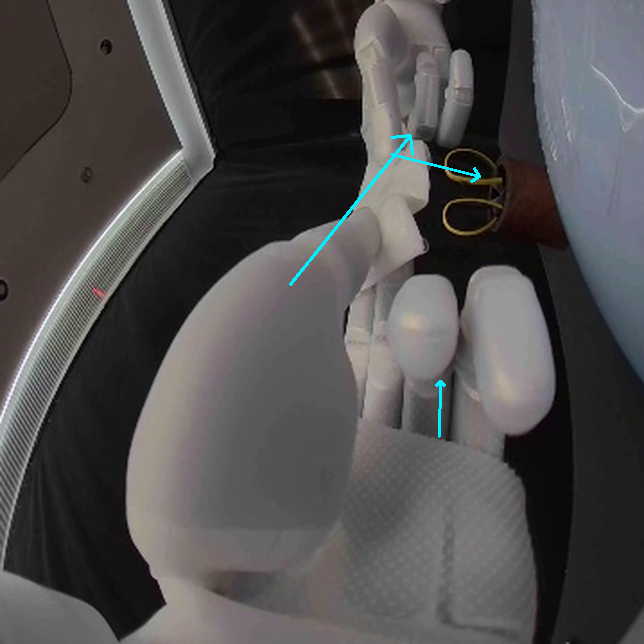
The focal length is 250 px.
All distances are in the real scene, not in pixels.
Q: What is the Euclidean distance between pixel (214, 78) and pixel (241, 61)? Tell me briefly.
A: About 8.9 inches, straight-line.
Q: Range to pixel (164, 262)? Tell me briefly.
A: It's 41.4 inches away.
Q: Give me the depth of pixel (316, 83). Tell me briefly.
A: I'd estimate 38.5 inches.
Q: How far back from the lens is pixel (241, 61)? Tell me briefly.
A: Somewhere near 38.2 inches.
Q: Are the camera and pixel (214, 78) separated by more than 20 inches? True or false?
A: true
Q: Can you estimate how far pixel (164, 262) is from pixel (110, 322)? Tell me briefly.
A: Roughly 15.0 inches.
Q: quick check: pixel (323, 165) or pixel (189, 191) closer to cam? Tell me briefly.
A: Pixel (323, 165) is nearer the lens.
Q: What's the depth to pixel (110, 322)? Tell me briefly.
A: It's 37.4 inches away.
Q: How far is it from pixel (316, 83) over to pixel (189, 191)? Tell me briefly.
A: 37.4 inches or so.
